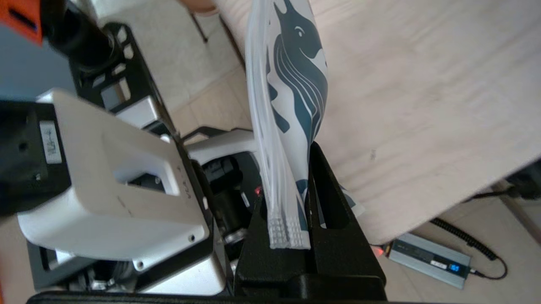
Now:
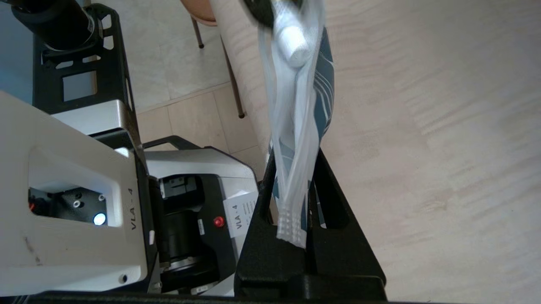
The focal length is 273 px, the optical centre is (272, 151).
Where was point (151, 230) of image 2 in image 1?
[203, 198]
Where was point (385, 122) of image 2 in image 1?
[374, 42]
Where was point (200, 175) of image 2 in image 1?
[233, 156]
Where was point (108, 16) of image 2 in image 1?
[121, 30]
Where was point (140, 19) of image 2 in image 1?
[145, 30]
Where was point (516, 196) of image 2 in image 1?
[502, 73]
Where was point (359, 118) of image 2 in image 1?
[351, 45]
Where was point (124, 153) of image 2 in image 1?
[166, 140]
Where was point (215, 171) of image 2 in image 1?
[246, 148]
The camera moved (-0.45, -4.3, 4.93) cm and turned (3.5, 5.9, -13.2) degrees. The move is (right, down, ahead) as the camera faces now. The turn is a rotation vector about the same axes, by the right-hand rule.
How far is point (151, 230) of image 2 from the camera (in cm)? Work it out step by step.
In image 1: (203, 198)
Lens distortion: small
With the camera's turn undone = (203, 198) rotated by (-3.5, -5.9, 13.2) degrees = (160, 196)
Shift in y = 196 - 230 = -34 px
Pixels from centre = 196 - 151 = 45 px
Depth = (focal length · move down - pixels from centre · move ahead) / shift = (273 · (-4.3) - 45 · 4.93) / (-34) = (-1173.9 - 221.85) / (-34) = -1395.75 / (-34) = 41.1 cm
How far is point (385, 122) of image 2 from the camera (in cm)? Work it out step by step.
In image 1: (374, 42)
Lens distortion: small
With the camera's turn undone = (374, 42) rotated by (-3.5, -5.9, 13.2) degrees = (360, 86)
Shift in y = 86 - 122 = -36 px
Pixels from centre = 86 - 151 = -65 px
Depth = (focal length · move down - pixels from centre · move ahead) / shift = (273 · (-4.3) - (-65) · 4.93) / (-36) = (-1173.9 - (-320.45)) / (-36) = -853.45 / (-36) = 23.7 cm
